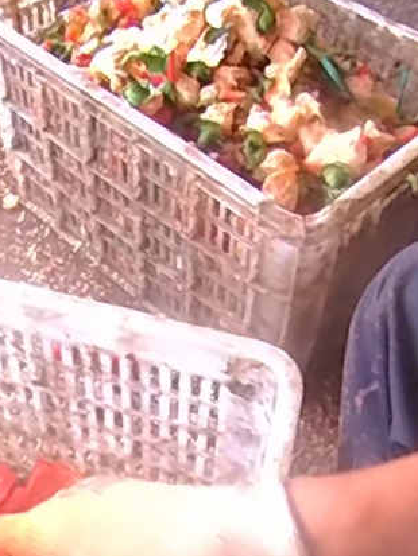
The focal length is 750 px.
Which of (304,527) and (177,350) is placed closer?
(304,527)

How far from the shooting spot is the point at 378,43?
80.5 centimetres

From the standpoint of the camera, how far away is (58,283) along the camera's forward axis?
0.92 meters

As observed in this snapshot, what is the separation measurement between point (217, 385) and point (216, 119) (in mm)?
288

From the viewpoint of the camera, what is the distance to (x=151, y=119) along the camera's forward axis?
2.316ft

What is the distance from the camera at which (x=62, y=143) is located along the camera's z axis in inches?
32.70

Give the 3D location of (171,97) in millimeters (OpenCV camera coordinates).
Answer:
(-37, -182, 745)

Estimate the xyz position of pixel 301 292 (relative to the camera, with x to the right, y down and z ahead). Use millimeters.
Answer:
(87, 13, 717)

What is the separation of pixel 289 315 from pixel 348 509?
0.43 meters

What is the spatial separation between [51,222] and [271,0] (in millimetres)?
404

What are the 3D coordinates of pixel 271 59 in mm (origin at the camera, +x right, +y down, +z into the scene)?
(67, -232, 781)

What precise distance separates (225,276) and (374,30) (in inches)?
12.54

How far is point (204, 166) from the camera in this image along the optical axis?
67.7cm

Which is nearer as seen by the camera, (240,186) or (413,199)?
(240,186)

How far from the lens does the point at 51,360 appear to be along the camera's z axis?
1.994ft

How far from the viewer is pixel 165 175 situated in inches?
28.81

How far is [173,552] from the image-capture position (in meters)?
0.30

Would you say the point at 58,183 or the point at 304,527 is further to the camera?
the point at 58,183

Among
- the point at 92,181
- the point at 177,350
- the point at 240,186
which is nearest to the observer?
the point at 177,350

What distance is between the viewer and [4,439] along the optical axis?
70.6cm

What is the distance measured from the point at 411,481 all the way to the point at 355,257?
0.47 metres

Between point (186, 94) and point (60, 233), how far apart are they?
297 mm

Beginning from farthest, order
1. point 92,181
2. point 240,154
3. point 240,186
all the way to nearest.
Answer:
point 92,181 > point 240,154 > point 240,186
